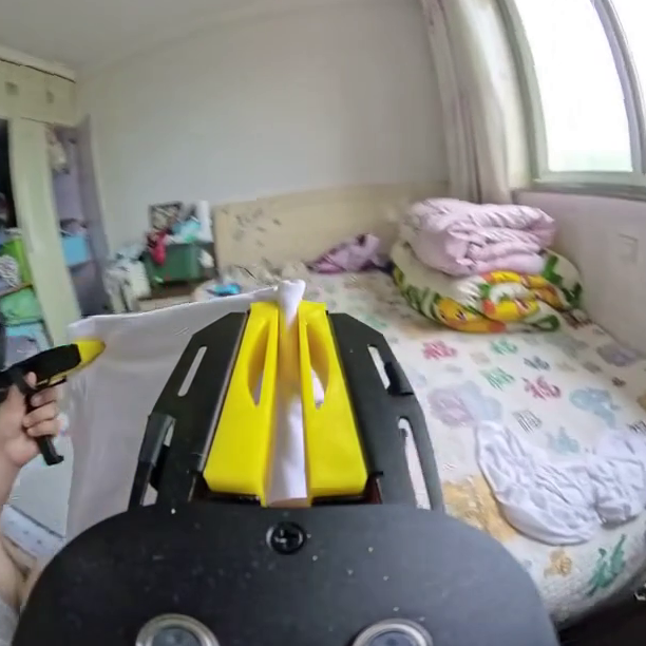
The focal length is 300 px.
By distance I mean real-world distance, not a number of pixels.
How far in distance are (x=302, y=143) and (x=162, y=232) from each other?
1.481 metres

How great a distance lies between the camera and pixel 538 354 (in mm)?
994

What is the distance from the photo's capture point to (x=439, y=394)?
0.887 metres

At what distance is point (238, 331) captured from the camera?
9.8 cm

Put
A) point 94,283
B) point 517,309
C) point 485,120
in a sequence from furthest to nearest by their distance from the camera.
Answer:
point 94,283, point 485,120, point 517,309

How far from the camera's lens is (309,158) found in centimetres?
232.2

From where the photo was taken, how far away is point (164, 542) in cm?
4.1

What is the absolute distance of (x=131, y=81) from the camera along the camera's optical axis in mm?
1932

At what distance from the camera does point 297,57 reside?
1.965m

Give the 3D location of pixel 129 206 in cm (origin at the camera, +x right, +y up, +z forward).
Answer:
(-193.9, 117.4, 243.5)

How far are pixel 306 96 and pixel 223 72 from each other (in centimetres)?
82.8

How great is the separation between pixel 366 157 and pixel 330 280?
3.822 feet

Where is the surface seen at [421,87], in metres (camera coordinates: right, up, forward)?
(0.935, 2.032, 2.045)

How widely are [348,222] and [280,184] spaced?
2.266ft

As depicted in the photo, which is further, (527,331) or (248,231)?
(248,231)

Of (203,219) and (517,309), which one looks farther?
(203,219)

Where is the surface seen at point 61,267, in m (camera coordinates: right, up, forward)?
(-2.537, 0.516, 2.143)

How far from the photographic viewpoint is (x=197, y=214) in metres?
2.432

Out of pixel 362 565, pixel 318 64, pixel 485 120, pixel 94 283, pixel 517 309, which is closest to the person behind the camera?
pixel 362 565

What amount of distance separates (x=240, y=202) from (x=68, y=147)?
2096mm

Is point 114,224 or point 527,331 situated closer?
point 527,331

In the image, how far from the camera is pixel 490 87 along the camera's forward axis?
1.353 metres

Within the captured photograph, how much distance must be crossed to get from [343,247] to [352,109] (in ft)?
4.035
